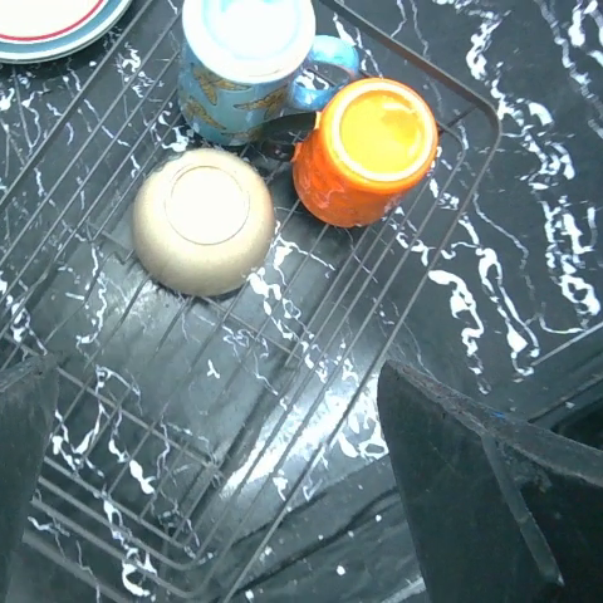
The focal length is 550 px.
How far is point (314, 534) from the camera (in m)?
0.450
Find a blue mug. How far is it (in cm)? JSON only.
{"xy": [258, 59], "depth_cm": 33.2}
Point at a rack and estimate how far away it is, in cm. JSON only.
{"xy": [212, 390], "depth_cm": 44.9}
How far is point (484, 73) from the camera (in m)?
0.497
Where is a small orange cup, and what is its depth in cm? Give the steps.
Pixel: (364, 156)
Edge pixels: (309, 209), (419, 94)
Size in pixels = sqrt((419 - 309)^2 + (209 - 94)^2) = 159 px
Physical size ≈ 10.9 cm
Distance from the camera = focal length * physical size / size in pixels = 550 * 10.9 / 159 = 37.7 cm
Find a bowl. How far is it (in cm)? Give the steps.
Pixel: (201, 204)
Edge pixels: (204, 148), (204, 295)
Size in pixels = 295 - 148 = 147 px
Physical size ≈ 10.6 cm
Distance from the camera = focal length * physical size / size in pixels = 550 * 10.6 / 147 = 39.7 cm
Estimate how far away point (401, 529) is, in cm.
45.3
